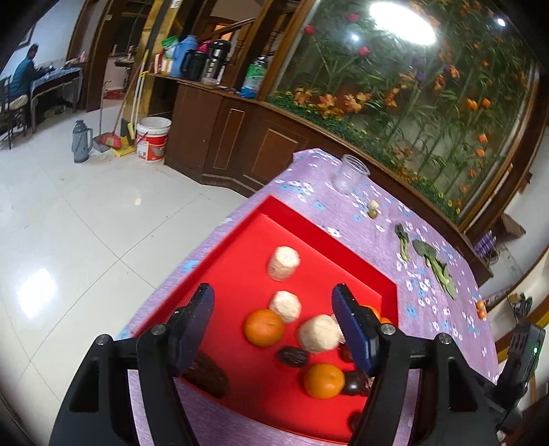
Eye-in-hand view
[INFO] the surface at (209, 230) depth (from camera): 50.4 in
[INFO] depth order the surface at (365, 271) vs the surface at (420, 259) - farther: The surface at (420, 259)
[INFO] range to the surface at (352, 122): 47.2 in
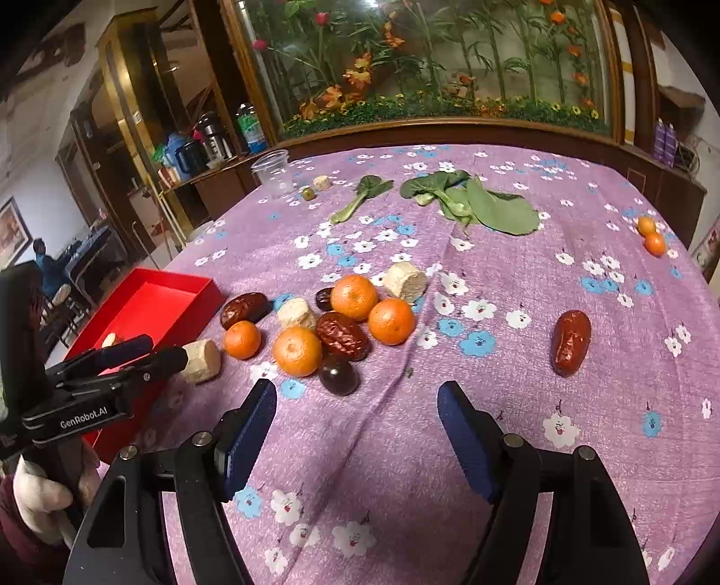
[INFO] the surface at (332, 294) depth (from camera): 8.8 in
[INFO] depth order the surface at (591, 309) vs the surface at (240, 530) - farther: The surface at (591, 309)
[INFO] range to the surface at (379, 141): 44.4 in
